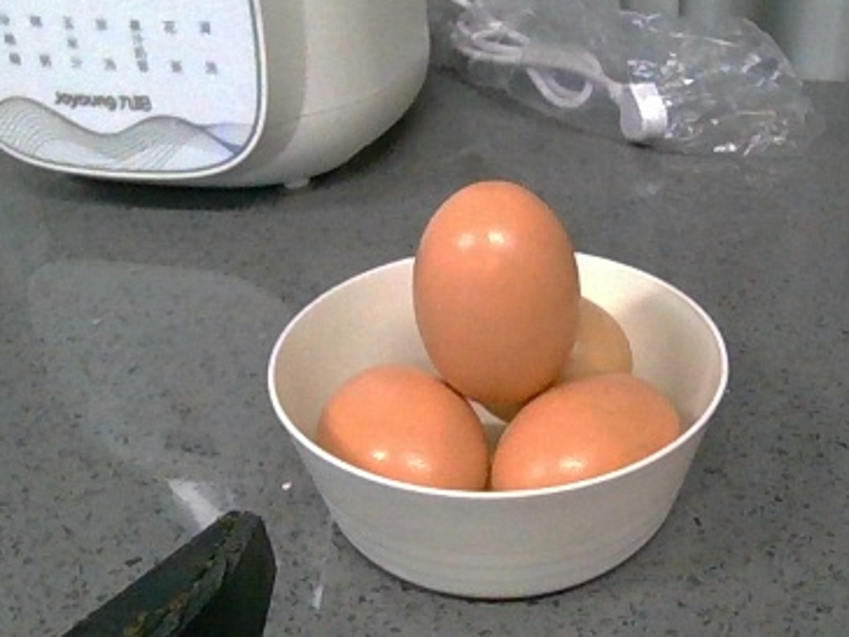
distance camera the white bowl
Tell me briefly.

Looks like 20.8 centimeters.

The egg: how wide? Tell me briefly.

I'd estimate 4.2 centimeters.

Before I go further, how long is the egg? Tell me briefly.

I'd put the egg at 6.0 centimeters.

